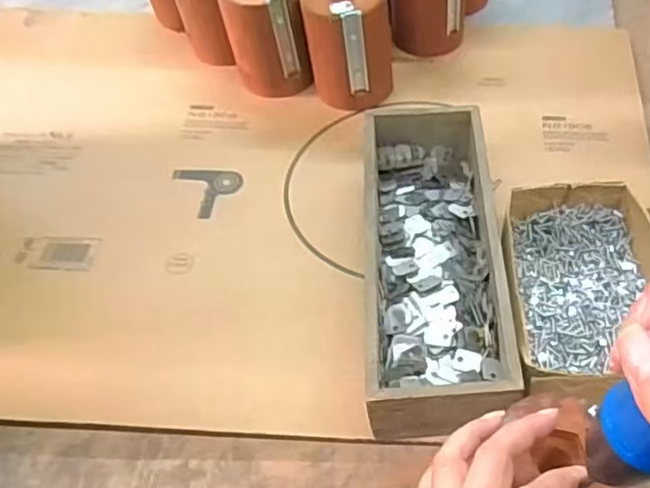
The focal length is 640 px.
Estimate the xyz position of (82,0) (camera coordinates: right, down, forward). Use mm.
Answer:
(-270, -273, 869)

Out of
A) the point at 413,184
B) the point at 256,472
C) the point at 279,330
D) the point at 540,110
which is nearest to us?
the point at 256,472

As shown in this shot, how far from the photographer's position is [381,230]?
53.3cm

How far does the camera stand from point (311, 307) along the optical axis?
0.517m

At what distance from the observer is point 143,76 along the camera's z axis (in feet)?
2.473

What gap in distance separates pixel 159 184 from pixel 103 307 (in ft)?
0.447

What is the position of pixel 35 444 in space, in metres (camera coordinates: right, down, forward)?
(-0.204, 0.150, 0.491)

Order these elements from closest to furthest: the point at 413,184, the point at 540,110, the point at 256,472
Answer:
the point at 256,472 → the point at 413,184 → the point at 540,110

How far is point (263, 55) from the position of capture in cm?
67.5

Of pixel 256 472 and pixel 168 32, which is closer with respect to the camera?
pixel 256 472

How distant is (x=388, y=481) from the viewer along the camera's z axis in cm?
42.7

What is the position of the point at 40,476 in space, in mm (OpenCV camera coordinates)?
(-196, 167, 473)

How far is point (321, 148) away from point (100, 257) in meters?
0.220

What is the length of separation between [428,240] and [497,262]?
8.8 cm

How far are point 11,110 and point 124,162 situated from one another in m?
0.147

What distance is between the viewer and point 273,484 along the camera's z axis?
0.439 metres

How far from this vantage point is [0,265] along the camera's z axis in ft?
1.948

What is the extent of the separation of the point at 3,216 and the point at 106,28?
0.929 feet

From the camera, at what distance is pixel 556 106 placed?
64.2 cm

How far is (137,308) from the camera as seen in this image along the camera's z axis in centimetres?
54.5

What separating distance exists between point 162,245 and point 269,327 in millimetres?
129

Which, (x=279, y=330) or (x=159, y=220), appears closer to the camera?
(x=279, y=330)
